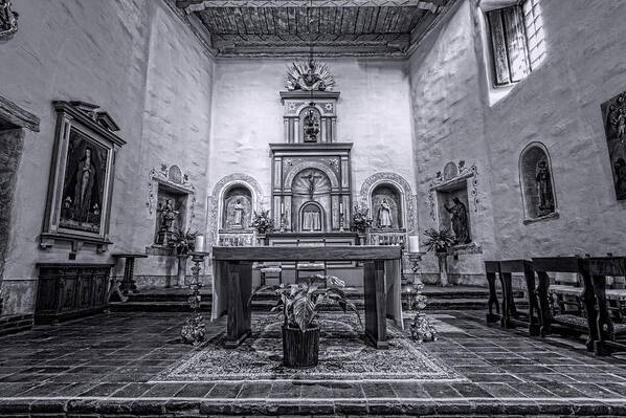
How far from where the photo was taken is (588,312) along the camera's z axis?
3290 mm

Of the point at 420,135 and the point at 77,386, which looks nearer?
the point at 77,386

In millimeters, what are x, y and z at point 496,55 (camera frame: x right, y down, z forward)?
(4067, -3406, 7392)

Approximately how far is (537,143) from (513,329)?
12.3ft

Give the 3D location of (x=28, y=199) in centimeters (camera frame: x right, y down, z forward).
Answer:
(-390, -13, 459)

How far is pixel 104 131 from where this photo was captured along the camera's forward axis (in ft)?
19.7

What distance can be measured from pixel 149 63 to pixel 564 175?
8.88 meters

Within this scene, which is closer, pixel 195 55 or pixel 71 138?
pixel 71 138

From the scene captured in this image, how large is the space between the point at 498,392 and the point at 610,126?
4.69 m

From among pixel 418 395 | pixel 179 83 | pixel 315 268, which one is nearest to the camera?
pixel 418 395

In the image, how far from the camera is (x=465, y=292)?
6592 millimetres

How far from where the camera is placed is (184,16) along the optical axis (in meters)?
9.33

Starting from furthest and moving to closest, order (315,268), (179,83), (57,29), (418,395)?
(179,83) > (315,268) > (57,29) > (418,395)

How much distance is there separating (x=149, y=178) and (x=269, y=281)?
3.69 metres

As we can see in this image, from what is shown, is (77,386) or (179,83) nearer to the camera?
(77,386)

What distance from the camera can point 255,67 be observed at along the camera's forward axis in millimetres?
10868

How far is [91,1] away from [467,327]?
8127 millimetres

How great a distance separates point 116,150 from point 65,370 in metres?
5.03

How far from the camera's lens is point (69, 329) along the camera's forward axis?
4315mm

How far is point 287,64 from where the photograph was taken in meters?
10.9

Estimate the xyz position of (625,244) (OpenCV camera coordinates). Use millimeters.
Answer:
(4291, 488, 4590)

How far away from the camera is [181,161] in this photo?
8951 millimetres

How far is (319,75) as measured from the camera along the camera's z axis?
10782 millimetres
